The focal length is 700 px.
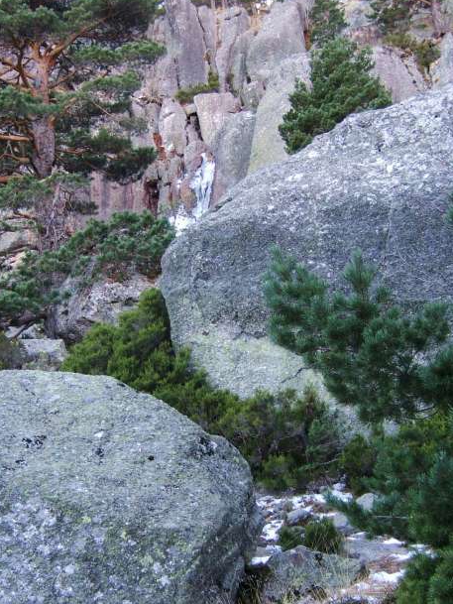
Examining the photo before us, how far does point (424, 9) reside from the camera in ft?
126

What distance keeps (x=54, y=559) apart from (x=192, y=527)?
85cm

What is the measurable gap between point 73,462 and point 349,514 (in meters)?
1.87

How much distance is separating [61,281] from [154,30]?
3794 centimetres

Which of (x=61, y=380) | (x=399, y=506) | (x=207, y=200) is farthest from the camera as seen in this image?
(x=207, y=200)

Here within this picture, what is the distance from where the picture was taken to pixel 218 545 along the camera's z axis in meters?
4.47

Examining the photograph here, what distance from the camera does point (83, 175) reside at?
15987mm

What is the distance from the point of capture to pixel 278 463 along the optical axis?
693 cm

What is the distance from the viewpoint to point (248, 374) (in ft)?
27.3

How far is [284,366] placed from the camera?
8239 mm

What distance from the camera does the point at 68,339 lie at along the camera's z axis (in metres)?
13.0

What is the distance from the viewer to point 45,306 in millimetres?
12664

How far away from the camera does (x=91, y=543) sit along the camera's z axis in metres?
4.25

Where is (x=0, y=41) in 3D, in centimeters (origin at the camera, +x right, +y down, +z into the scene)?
(-524, -604, 1586)

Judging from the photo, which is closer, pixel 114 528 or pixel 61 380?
pixel 114 528

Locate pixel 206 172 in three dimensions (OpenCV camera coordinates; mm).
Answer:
(-943, -6184, 33034)

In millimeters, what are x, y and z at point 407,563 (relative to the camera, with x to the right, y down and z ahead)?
(991, 1429, 3897)

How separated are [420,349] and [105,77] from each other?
1302 centimetres

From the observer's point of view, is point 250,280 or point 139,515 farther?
point 250,280

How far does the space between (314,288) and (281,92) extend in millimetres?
21977

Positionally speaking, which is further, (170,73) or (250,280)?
(170,73)

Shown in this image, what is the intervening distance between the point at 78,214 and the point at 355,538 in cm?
1490

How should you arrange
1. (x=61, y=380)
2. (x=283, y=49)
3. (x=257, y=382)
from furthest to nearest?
(x=283, y=49) → (x=257, y=382) → (x=61, y=380)
